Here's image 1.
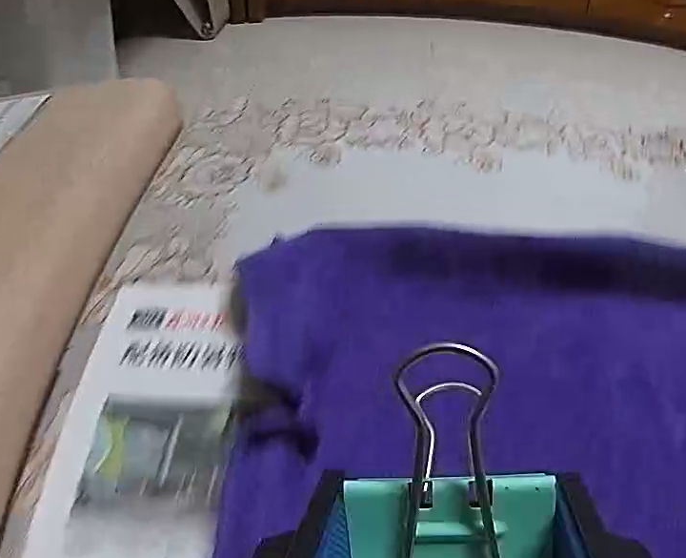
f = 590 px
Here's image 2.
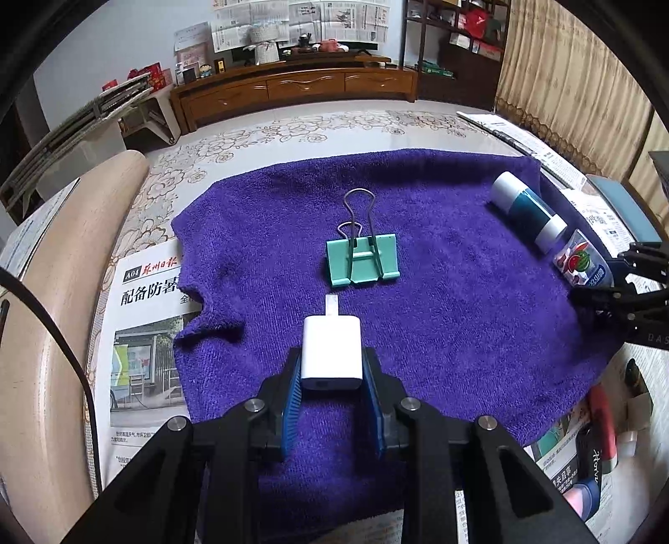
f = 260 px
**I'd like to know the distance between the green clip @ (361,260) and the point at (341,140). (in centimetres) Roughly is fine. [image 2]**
21 cm

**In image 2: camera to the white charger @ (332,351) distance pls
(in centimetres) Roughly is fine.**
10 cm

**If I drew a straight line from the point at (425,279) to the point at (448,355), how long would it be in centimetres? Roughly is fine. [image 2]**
5 cm

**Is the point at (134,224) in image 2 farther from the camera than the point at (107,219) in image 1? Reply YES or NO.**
NO

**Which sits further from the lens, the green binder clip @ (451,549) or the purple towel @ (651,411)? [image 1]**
the purple towel

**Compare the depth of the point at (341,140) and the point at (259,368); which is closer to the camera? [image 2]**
the point at (259,368)

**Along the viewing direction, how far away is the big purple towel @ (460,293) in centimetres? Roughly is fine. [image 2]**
15 cm

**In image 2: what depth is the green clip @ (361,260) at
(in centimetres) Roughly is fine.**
15 cm

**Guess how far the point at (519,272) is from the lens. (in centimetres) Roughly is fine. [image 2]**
16 cm

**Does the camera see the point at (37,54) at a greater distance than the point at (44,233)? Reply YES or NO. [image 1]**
YES

